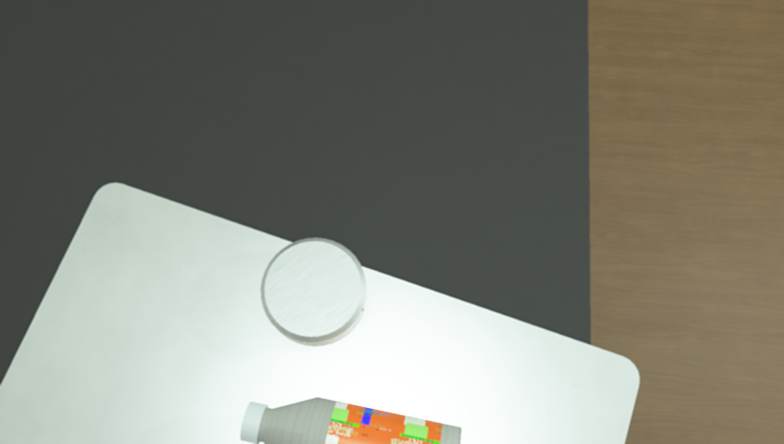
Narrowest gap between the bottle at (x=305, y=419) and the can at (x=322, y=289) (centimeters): 4.1 cm
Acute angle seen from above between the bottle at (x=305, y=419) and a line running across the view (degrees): 12 degrees
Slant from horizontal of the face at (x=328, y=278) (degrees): 0 degrees
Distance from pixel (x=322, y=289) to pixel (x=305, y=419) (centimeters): 10.3 cm
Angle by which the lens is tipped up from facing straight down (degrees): 17 degrees
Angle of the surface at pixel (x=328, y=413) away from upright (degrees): 53 degrees
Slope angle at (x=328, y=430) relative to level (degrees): 11 degrees
